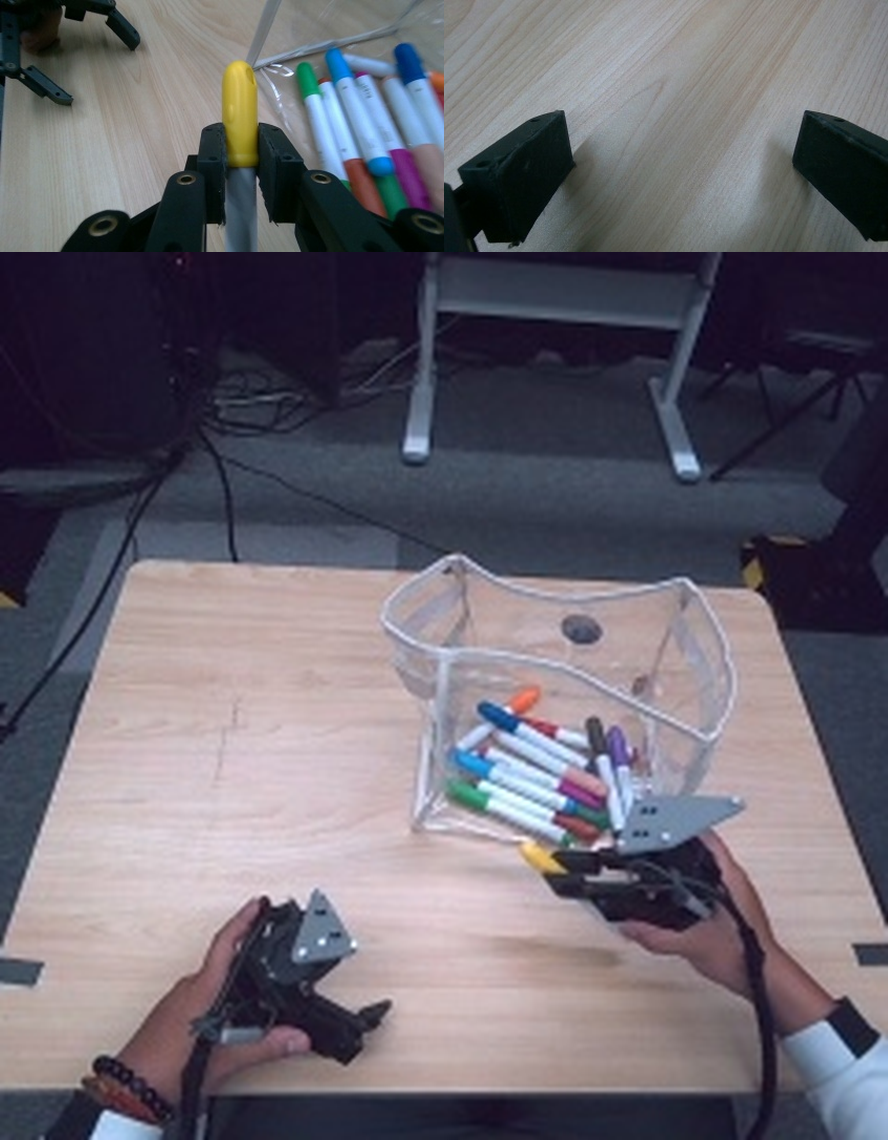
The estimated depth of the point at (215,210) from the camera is 7.7 centimeters.
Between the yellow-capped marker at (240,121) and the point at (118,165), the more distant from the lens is the point at (118,165).
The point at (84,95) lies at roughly 22.5 centimeters from the camera.
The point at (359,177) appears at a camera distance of 15.8 centimeters.
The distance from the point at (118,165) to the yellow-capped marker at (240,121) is 12.6 centimeters.
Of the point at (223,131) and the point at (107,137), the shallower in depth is the point at (223,131).
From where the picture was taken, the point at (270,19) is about 18.3 centimeters away.
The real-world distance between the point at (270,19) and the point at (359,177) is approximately 13.7 centimeters.
